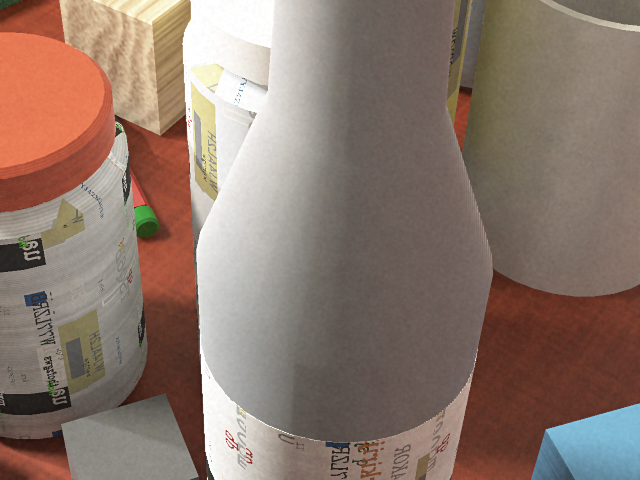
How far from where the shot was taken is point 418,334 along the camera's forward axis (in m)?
0.217

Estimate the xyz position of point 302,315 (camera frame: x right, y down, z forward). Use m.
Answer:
(-0.003, 0.014, 0.213)

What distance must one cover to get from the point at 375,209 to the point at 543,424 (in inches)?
7.82

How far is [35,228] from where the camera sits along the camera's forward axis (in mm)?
303

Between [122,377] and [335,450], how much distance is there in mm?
146

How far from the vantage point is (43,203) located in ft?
0.999

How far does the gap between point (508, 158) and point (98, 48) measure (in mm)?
172

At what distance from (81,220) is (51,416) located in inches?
2.99

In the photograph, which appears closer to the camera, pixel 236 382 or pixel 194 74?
pixel 236 382

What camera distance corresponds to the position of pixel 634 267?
41.6cm

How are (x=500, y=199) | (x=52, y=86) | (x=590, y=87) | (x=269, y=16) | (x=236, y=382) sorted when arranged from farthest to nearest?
(x=500, y=199) > (x=590, y=87) > (x=52, y=86) > (x=269, y=16) > (x=236, y=382)

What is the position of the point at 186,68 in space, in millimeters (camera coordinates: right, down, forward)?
(-34, -44, 299)

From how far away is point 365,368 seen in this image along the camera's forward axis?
0.712 feet

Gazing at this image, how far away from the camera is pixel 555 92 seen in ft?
1.200

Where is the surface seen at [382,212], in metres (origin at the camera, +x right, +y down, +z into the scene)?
(0.011, -0.005, 0.204)

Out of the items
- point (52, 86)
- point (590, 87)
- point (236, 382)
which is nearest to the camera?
point (236, 382)

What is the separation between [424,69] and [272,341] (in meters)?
0.059

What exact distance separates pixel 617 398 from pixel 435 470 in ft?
0.498

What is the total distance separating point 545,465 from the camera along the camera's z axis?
1.079 ft

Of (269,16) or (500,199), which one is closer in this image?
(269,16)

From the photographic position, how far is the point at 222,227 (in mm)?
223

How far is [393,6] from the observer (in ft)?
0.590
